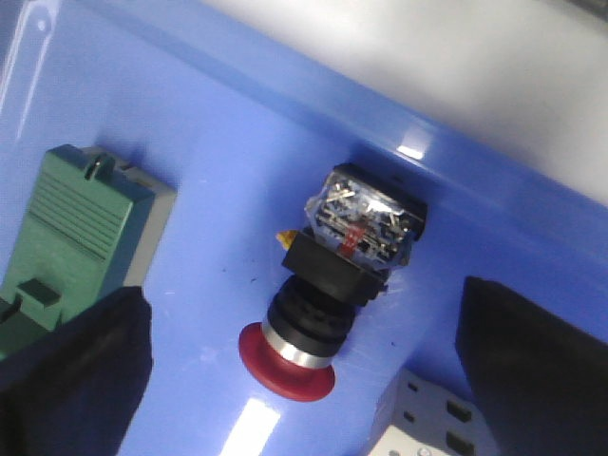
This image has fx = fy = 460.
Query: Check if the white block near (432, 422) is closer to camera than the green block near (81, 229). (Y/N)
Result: Y
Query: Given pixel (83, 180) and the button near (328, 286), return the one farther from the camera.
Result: pixel (83, 180)
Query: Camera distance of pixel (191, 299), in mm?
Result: 204 millimeters
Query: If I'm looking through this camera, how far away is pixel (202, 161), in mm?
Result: 190 millimeters
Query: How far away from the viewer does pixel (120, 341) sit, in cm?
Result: 8.8 centimeters
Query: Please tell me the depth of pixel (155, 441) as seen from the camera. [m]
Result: 0.224 meters
